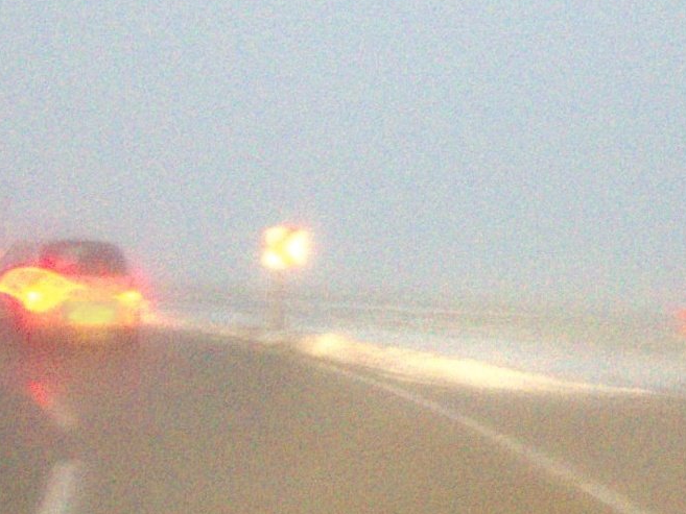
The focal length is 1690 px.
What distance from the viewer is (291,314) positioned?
25141 mm

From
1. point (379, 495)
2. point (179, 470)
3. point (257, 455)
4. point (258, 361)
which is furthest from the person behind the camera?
point (258, 361)

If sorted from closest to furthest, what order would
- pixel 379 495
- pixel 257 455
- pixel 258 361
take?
pixel 379 495 → pixel 257 455 → pixel 258 361

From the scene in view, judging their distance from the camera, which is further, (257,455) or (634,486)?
(257,455)

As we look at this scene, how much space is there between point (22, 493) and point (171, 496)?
98 cm

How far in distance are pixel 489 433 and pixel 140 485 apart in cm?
354

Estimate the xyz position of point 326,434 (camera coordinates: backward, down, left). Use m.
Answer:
(-13.78, 1.38, 0.13)

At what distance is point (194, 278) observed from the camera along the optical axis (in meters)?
25.1

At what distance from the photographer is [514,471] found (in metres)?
11.4

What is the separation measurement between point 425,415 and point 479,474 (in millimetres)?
3563

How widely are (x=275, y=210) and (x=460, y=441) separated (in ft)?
40.1

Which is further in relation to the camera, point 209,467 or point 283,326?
point 283,326

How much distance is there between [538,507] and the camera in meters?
10.0

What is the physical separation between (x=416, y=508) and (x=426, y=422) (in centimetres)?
477

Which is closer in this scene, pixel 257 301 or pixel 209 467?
pixel 209 467

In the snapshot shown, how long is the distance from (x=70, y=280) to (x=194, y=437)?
8695 mm

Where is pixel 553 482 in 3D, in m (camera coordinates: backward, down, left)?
(-10.99, 1.41, -1.38)

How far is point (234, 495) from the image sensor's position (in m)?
10.7

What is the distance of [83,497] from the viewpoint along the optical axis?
10628 mm

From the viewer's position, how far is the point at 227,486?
10995 millimetres

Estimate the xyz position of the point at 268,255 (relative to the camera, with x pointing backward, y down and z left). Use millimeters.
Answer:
(-25188, -18, 1079)

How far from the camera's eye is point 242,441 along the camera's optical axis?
13295mm

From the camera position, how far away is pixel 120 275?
2182cm
